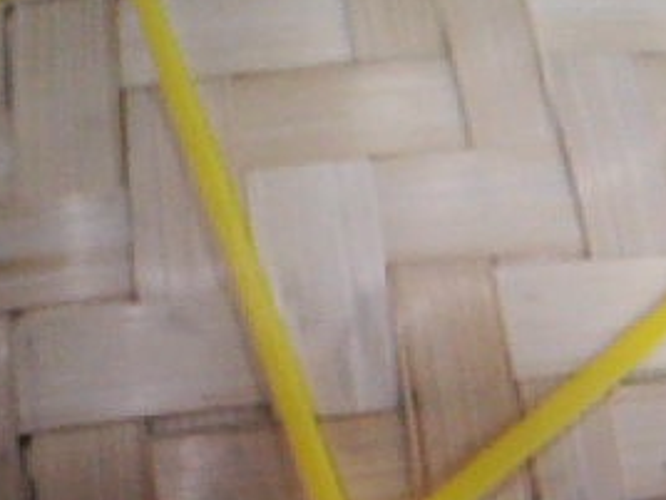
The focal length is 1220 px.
Q1. is the camera less than 7 centimeters away from the spot at (478, 215)
Answer yes or no.
A1. No.

Q2. How far does the spot at (570, 419) sit from the spot at (197, 478)?
A2. 5.0 centimeters.

Q3. depth from camera for the spot at (570, 419)
A3. 16.1 centimeters.

Q4. Let me know the depth of the spot at (321, 369).
A4. 16.0 centimeters.

Q5. distance camera the spot at (356, 252)
A5. 16.5 centimeters.

Q6. what's the real distance the spot at (321, 369) to the spot at (642, 391)
A6. 4.3 centimeters.

Q7. distance from camera to the spot at (197, 478)?
A7. 15.7 centimeters.

